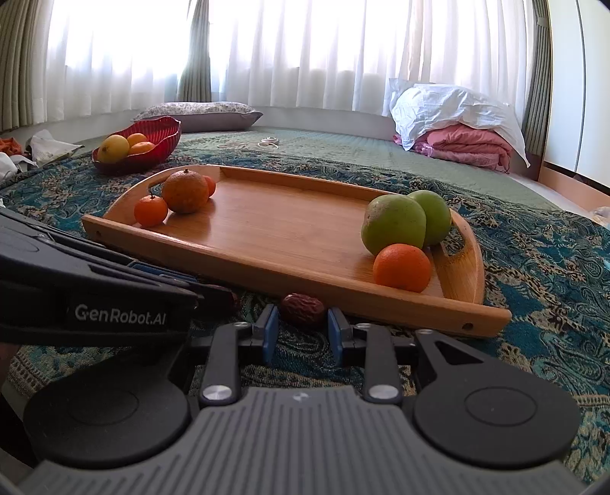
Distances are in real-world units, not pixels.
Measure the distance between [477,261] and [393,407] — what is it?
193 mm

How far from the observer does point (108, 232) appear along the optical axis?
0.22 meters

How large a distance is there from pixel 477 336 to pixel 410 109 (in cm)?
140.5

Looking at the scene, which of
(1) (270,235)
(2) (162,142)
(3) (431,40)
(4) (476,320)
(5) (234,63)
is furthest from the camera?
(5) (234,63)

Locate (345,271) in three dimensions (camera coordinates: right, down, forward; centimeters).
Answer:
(3.4, 2.2, 22.4)

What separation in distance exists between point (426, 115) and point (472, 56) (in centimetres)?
68.1

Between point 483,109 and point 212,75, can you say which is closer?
point 483,109

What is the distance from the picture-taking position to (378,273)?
0.622 feet

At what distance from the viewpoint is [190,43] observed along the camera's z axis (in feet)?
4.57

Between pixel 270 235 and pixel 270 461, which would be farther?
pixel 270 235

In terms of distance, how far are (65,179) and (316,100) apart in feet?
4.95

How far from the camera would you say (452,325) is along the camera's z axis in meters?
0.16

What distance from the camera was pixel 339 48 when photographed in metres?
1.42

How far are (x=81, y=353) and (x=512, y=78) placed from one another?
6.905 ft

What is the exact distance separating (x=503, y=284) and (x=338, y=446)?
0.855 feet

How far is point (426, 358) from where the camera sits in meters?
0.07

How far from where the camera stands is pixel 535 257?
29.4cm

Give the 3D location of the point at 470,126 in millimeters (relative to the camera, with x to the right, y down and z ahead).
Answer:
(825, -573, 1141)

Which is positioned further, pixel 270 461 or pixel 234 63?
pixel 234 63

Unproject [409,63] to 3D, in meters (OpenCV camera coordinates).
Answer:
(0.636, -1.069, 1.363)

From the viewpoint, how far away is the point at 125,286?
0.07 metres

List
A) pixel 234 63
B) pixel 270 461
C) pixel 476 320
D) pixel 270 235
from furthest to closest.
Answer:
pixel 234 63 → pixel 270 235 → pixel 476 320 → pixel 270 461

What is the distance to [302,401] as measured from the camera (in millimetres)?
55
